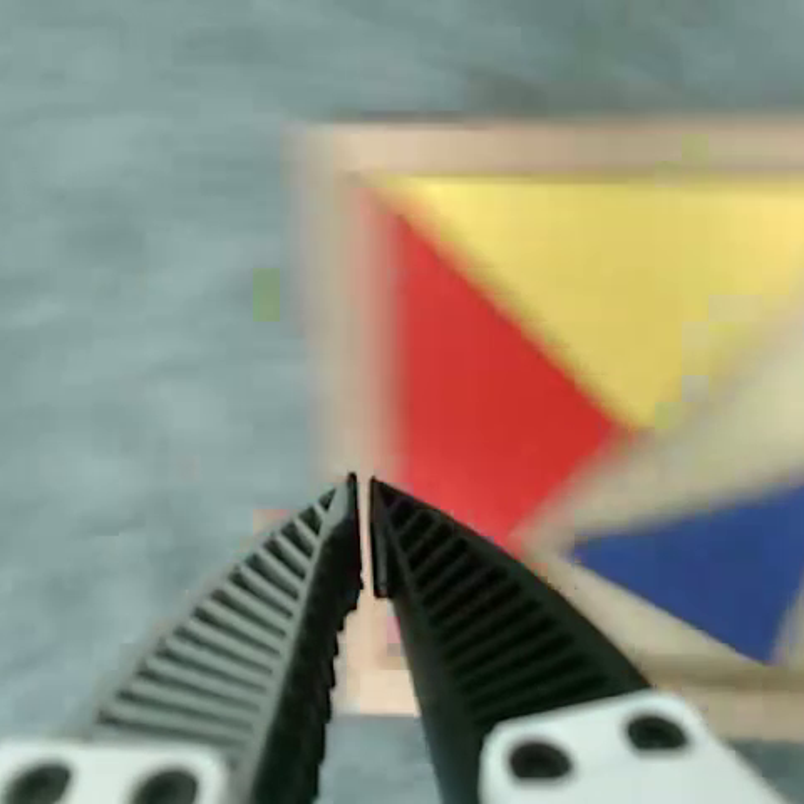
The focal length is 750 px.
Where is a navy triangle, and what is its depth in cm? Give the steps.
Pixel: (727, 555)
Edge pixels: (718, 505), (760, 660)
Span in pixels = sqrt((760 - 718)**2 + (660 - 505)**2) = 161 px
Physical span ~ 3.5 cm
Distance = focal length * physical span / span in pixels = 750 * 3.5 / 161 = 16.3 cm
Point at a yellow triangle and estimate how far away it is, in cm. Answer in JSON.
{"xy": [627, 270], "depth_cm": 15.1}
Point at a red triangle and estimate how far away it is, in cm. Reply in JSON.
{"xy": [473, 419], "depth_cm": 15.5}
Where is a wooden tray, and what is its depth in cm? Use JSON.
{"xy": [608, 144], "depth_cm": 14.9}
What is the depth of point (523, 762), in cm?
7.3
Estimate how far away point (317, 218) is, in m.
0.16
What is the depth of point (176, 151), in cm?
16.3
